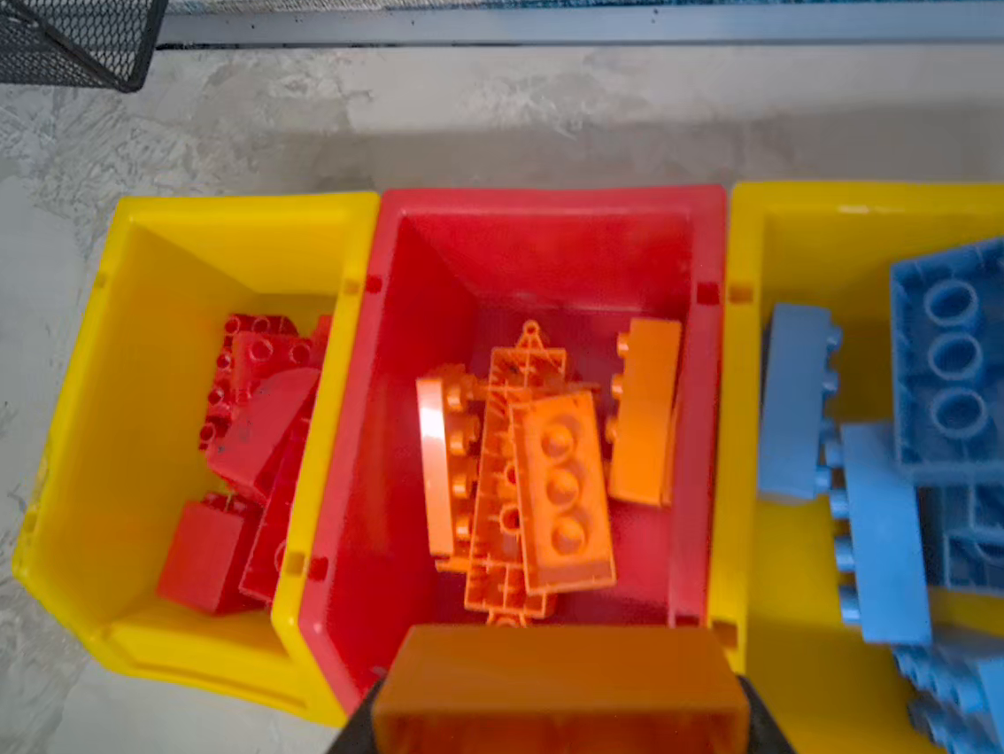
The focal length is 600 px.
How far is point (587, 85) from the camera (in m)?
0.300
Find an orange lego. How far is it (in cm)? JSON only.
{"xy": [490, 720], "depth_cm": 6.4}
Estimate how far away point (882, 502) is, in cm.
18.7
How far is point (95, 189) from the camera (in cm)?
37.2
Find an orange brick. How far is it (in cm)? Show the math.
Pixel: (644, 388)
Edges: (635, 502), (648, 319)
Span in the image = √((648 - 635)² + (502 - 319)²) = 183 px
Physical span ≈ 6.4 cm
Distance = focal length · physical span / span in the image = 600 · 6.4 / 183 = 21.0 cm
